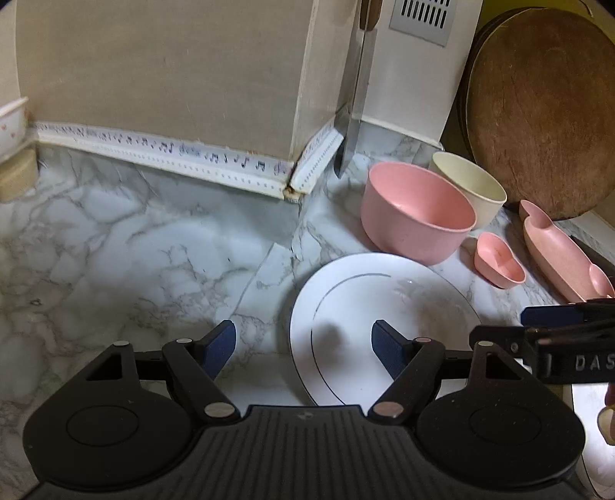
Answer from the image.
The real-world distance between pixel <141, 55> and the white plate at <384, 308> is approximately 29.6 cm.
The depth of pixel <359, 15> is 21.3 cm.
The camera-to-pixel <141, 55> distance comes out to 17.0 cm.
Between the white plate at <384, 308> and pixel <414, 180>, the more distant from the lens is pixel <414, 180>.
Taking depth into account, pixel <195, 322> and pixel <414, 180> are 25.9 cm apart.
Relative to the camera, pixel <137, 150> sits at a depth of 23.3 cm.
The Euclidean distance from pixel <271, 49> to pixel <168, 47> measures 9.0 cm.
